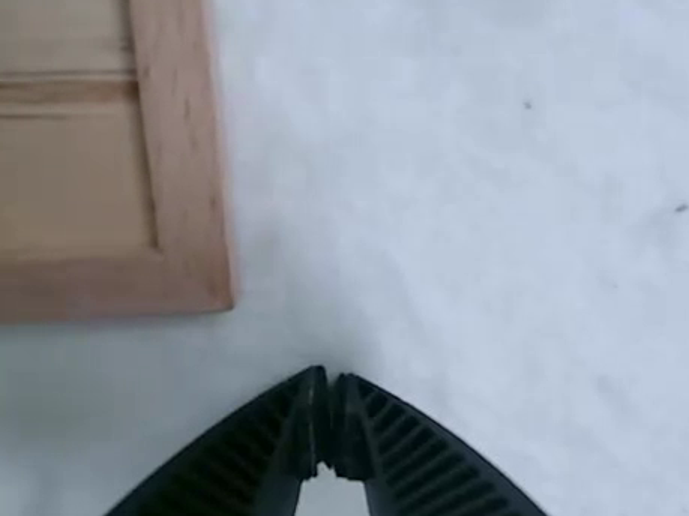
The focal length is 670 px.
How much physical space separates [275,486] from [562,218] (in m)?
0.065

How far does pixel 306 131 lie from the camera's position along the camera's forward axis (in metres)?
0.112

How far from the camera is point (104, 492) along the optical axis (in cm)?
12.8

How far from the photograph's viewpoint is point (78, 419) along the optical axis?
125 mm

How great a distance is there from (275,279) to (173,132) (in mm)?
31

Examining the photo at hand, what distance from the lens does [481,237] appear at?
4.61 inches

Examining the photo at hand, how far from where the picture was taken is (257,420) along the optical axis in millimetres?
110

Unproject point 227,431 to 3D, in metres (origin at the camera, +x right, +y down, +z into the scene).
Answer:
(-0.019, 0.028, 0.107)

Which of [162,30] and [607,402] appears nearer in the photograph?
[162,30]

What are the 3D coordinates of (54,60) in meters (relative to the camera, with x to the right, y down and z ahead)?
(-0.043, -0.029, 0.105)

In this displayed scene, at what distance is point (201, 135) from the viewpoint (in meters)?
0.102

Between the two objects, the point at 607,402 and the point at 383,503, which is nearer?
the point at 383,503

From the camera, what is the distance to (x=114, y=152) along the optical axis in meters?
0.108

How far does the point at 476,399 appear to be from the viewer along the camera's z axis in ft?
0.409

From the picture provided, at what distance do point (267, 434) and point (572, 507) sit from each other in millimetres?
66

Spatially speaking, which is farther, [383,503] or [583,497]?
[583,497]

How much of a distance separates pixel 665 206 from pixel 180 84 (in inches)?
3.23

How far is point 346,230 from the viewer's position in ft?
0.382

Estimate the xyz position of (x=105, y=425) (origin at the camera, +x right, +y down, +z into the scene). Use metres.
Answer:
(-0.044, 0.031, 0.125)

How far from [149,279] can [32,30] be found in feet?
0.131
